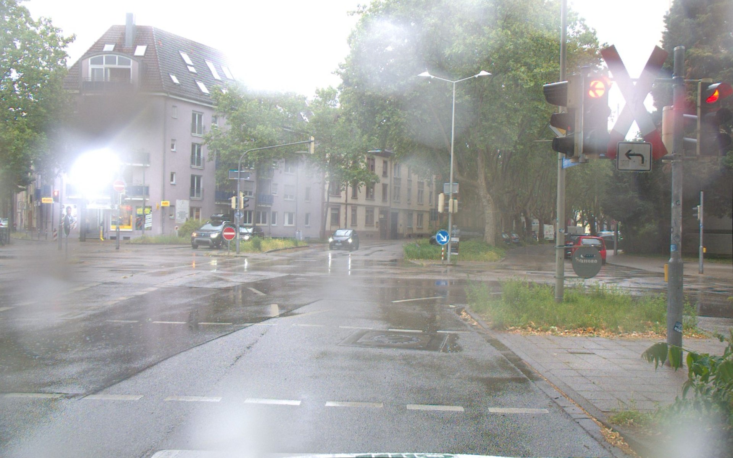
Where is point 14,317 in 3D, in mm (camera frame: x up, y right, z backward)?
(-1385, -5629, -9690)

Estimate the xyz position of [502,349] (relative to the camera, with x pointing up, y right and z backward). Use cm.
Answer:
(-148, 163, -770)

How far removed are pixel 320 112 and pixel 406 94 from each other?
2983cm

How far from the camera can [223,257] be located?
2910 centimetres

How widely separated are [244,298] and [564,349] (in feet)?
77.9

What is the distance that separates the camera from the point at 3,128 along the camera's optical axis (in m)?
33.2

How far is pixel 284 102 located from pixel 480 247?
27966 mm

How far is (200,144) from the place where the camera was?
185 feet

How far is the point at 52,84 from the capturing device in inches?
1453

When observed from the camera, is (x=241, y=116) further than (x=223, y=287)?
Yes

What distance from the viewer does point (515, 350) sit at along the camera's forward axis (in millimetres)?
7735

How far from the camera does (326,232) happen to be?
73313 millimetres

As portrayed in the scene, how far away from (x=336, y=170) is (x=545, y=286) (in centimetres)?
5267

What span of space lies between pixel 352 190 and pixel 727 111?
7219cm

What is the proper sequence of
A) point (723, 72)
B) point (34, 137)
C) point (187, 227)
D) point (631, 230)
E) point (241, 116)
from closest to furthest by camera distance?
1. point (723, 72)
2. point (34, 137)
3. point (631, 230)
4. point (187, 227)
5. point (241, 116)

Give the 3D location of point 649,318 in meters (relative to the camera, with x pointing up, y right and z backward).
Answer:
(-1.41, 4.40, -9.77)

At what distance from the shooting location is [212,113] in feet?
188

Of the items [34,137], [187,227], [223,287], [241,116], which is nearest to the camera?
[223,287]

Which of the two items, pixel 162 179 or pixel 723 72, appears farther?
pixel 162 179

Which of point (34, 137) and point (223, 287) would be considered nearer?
point (223, 287)

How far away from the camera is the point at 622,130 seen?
698 centimetres

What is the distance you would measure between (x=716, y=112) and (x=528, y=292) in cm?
467

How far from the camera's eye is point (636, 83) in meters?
6.99
